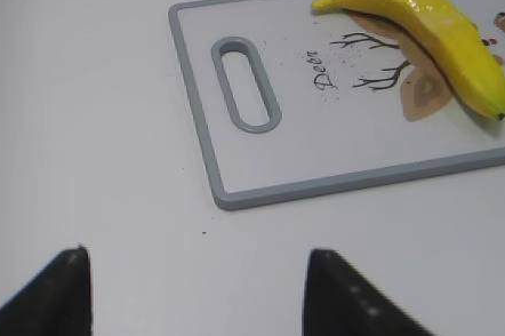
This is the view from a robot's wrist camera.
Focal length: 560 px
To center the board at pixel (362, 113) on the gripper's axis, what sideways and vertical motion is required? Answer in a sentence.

Go 13.3 centimetres to the right and 6.0 centimetres down.

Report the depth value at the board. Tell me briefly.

Maybe 43.8 centimetres.

